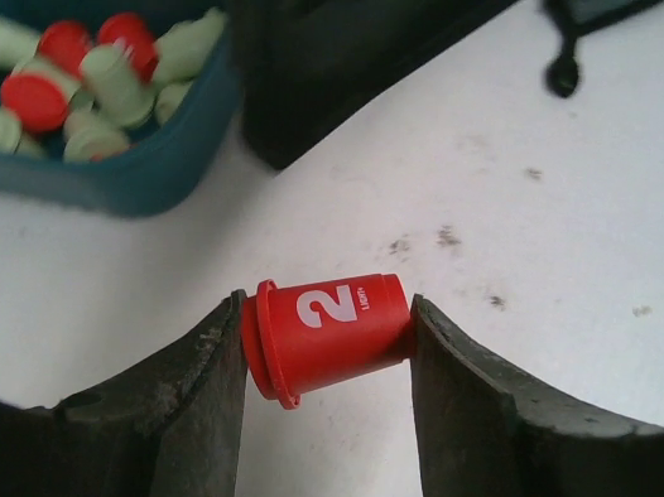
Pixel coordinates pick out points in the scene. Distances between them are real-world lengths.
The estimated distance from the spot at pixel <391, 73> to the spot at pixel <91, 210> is 0.227 m.
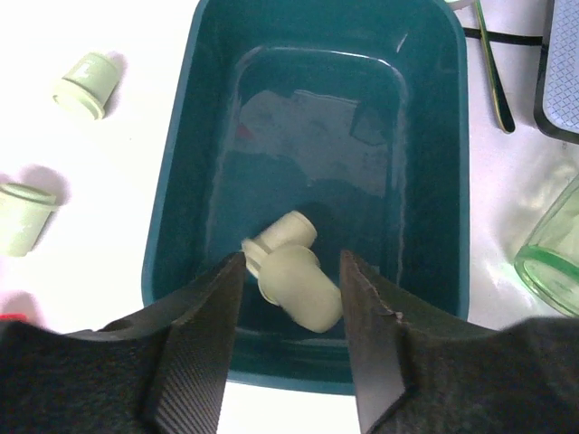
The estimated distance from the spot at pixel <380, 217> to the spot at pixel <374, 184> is 0.024 m.
